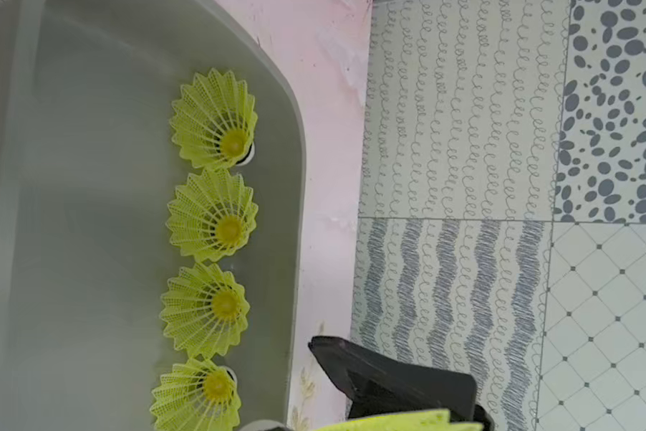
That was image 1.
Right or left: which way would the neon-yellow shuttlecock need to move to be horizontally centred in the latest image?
Right
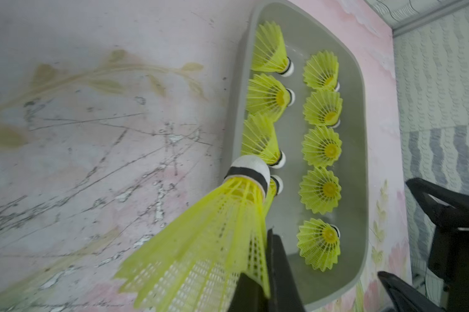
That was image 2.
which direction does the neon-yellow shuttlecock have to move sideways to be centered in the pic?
Left
